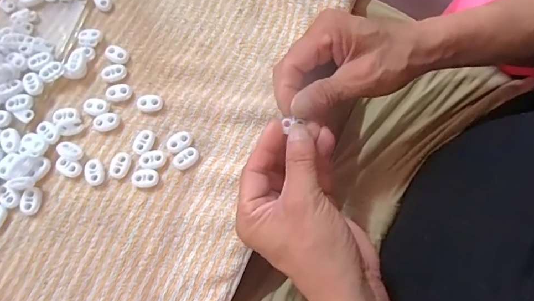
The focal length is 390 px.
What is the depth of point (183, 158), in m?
0.328
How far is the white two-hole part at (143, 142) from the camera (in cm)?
33.6
